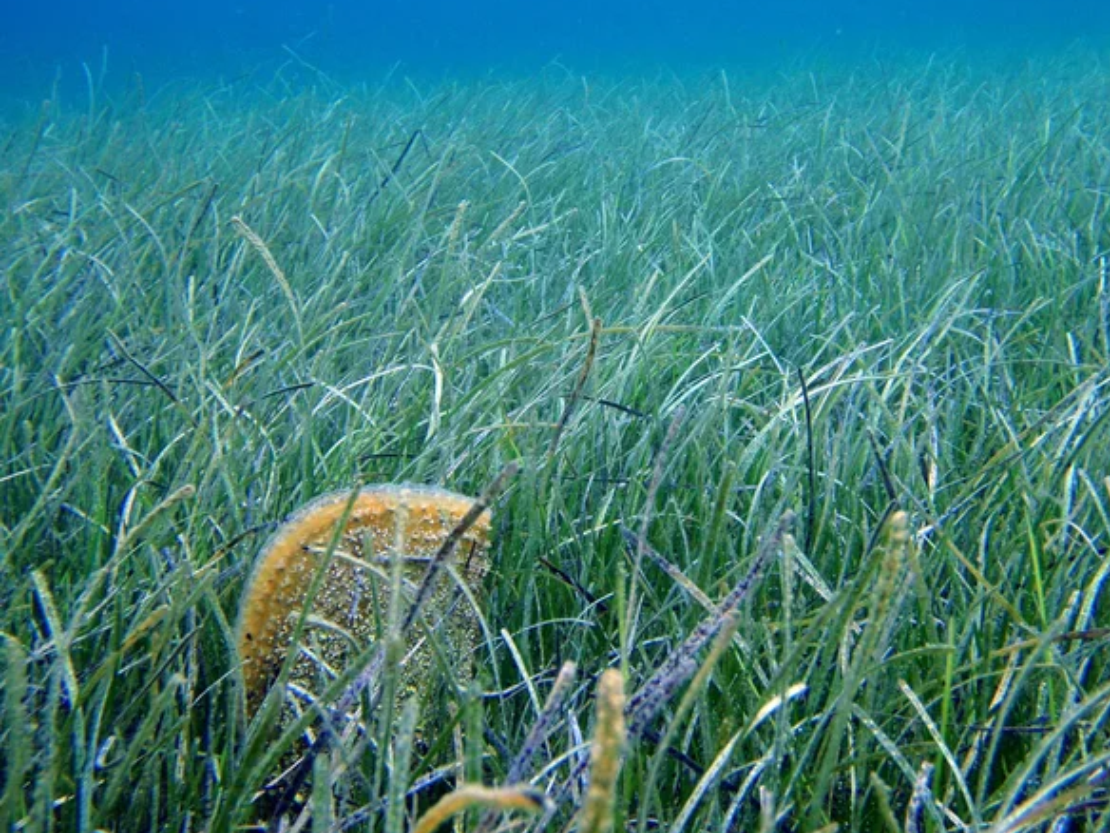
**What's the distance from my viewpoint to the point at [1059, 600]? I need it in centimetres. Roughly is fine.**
Around 57 centimetres

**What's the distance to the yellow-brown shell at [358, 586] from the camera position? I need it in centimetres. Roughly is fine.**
Around 54 centimetres

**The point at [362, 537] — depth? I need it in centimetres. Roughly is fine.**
Around 54 centimetres

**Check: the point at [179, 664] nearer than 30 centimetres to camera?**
No

